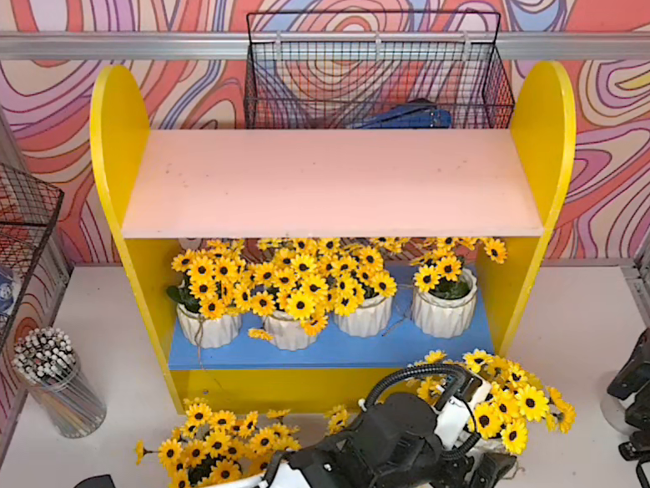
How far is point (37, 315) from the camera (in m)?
1.177
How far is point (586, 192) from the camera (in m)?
1.150
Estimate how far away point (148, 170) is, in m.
0.771
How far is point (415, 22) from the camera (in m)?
0.920
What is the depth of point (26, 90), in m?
0.974
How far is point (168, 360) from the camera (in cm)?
90.0
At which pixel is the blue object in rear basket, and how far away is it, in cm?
(420, 114), 90.4 cm
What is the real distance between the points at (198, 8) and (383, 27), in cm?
27.5
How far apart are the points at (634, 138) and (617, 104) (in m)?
0.078
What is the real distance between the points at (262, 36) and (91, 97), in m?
0.361
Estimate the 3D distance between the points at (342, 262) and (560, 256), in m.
0.633
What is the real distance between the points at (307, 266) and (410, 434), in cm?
31.7
